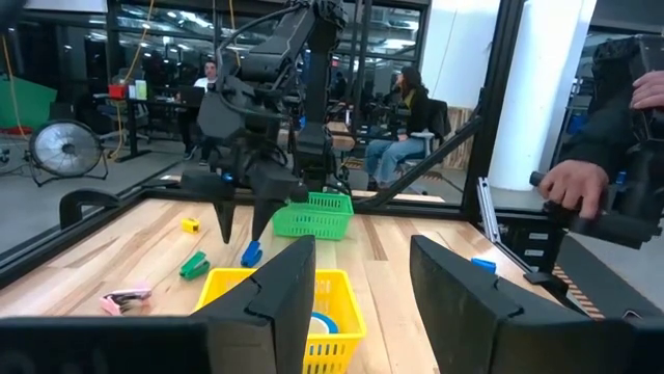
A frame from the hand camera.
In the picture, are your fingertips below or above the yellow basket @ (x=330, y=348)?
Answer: above
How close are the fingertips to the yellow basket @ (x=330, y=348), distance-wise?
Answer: 8.7 inches
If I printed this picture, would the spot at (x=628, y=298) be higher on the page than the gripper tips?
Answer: no
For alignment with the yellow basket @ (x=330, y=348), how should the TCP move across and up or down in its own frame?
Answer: 0.6 inches to the left, then 6.9 inches down
